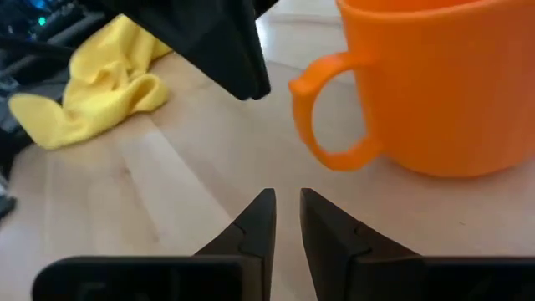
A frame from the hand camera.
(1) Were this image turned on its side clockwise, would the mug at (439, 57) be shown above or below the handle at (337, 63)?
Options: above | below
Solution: below
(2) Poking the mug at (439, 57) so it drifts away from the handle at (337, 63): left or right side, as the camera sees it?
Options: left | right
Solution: left
